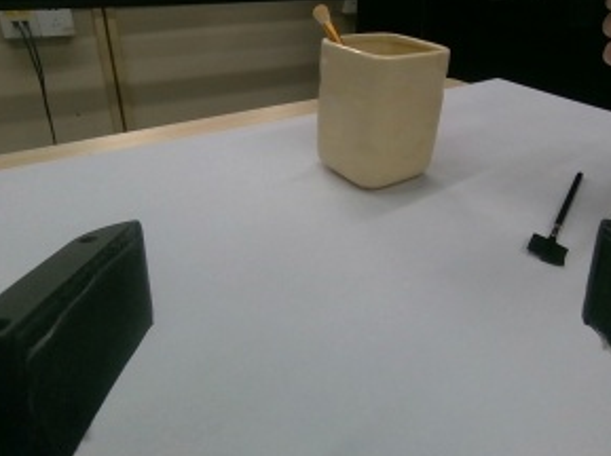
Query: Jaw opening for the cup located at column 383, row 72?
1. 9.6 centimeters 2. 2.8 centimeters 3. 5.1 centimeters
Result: 1
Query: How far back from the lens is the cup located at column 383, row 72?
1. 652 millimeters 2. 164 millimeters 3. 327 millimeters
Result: 3
